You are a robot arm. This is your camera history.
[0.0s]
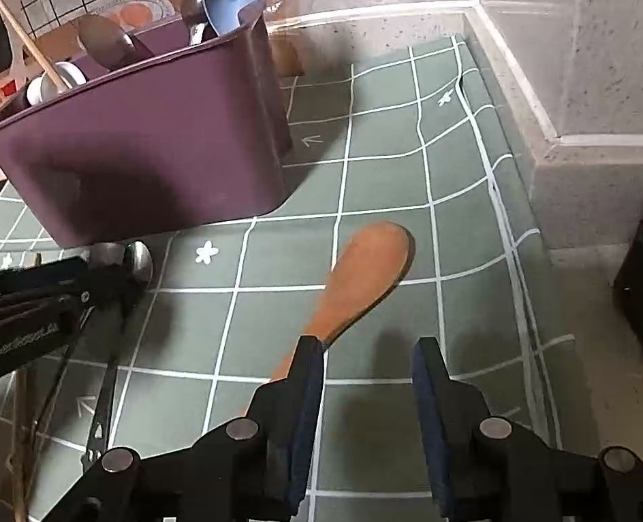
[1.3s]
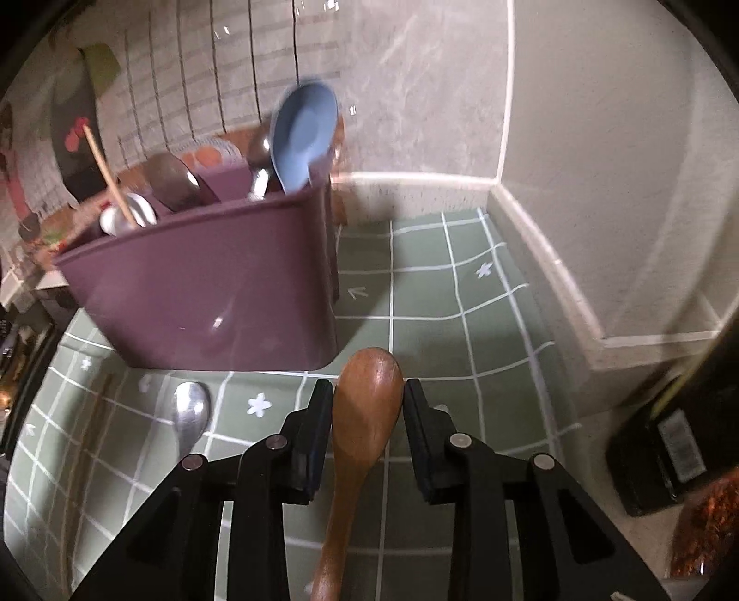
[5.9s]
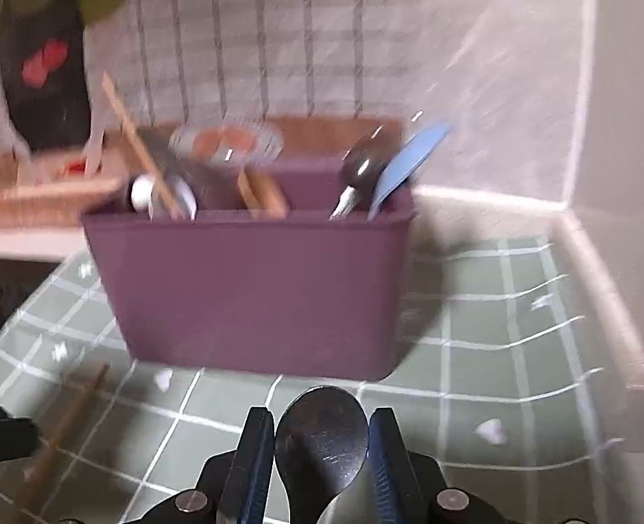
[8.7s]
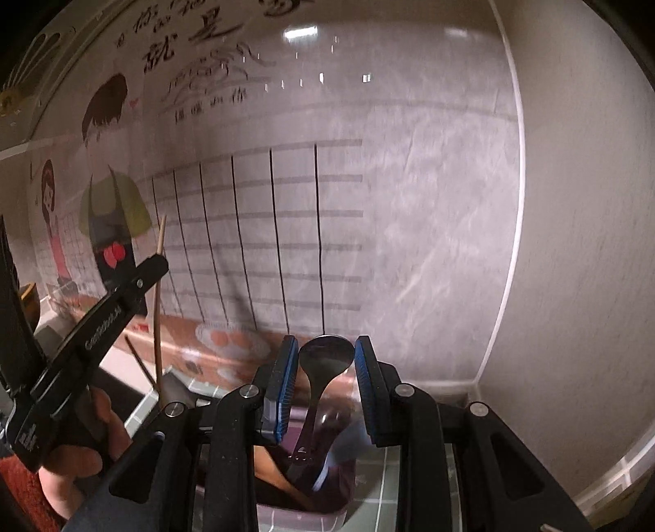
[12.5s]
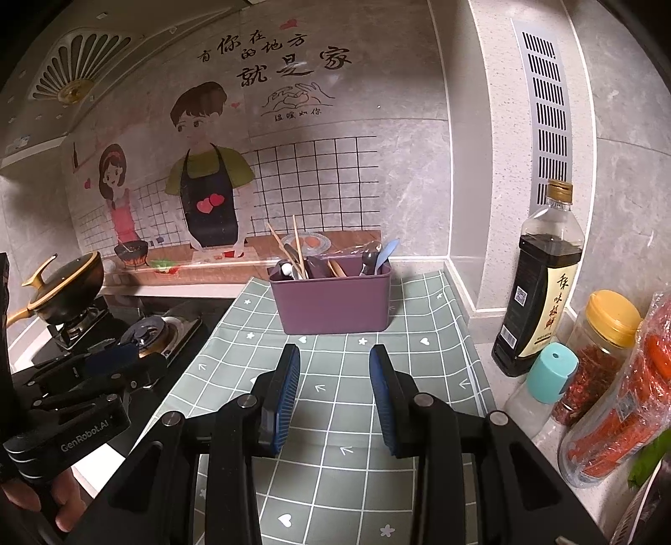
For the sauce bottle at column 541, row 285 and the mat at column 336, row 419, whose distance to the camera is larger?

The mat.

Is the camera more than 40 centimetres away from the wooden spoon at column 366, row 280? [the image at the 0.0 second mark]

No.

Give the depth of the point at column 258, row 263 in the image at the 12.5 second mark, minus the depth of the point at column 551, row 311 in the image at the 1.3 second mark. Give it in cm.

45 centimetres.

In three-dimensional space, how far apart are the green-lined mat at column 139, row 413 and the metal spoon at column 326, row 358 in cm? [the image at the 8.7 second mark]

34 centimetres.

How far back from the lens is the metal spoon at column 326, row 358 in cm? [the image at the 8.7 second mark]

12 centimetres.

